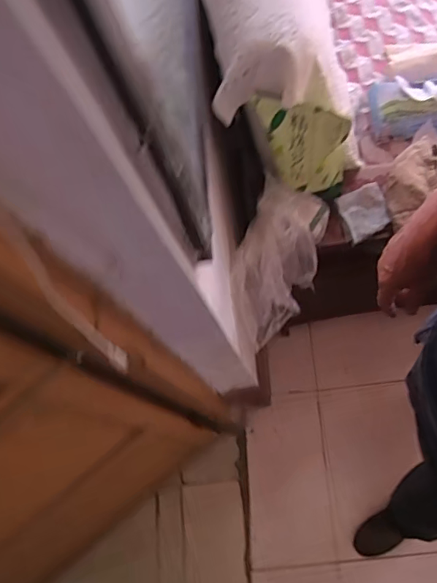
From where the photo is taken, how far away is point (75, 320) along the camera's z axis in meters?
0.506

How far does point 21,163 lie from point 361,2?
1.283 meters

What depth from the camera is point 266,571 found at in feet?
4.026

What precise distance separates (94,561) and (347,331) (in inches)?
38.83

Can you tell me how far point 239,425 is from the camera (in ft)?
4.463

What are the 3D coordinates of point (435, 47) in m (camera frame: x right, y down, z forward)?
(0.552, -0.598, 1.240)

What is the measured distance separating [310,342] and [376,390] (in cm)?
24.9

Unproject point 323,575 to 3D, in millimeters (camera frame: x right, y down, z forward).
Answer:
(290, 789, 1191)

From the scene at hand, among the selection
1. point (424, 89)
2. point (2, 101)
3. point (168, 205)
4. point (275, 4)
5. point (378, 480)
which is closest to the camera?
point (2, 101)

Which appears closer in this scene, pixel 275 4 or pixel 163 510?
pixel 275 4

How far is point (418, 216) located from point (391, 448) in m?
0.962

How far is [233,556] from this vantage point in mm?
1255

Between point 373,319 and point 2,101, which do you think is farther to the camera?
point 373,319

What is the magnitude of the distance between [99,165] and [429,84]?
0.956 meters

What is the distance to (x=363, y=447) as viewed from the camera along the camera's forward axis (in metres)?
1.302

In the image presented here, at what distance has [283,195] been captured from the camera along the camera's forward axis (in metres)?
0.942

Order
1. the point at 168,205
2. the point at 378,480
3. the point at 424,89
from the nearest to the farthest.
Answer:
1. the point at 168,205
2. the point at 424,89
3. the point at 378,480

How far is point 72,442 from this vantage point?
2.594 feet

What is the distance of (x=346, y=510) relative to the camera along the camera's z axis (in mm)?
1233

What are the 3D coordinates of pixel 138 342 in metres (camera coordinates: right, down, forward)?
(-0.106, 0.077, 0.682)

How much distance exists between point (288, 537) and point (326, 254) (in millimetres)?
807

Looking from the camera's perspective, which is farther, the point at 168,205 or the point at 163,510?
the point at 163,510

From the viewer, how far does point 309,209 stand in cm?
94.0
